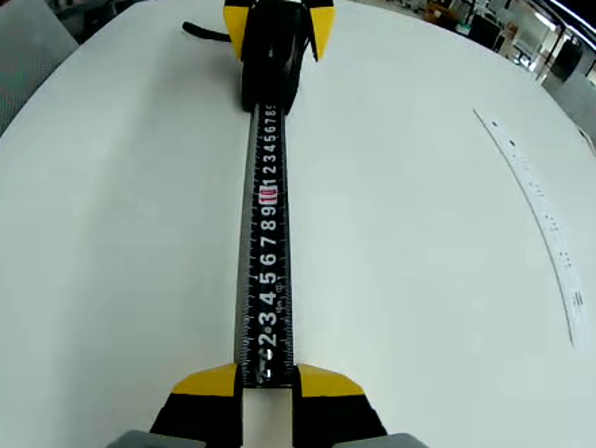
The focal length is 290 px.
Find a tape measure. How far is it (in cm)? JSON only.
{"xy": [264, 344], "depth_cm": 11.8}
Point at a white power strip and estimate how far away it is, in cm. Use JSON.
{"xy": [514, 161], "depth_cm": 23.7}
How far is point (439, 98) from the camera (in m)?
0.275
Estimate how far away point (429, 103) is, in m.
0.263
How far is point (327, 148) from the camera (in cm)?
20.6
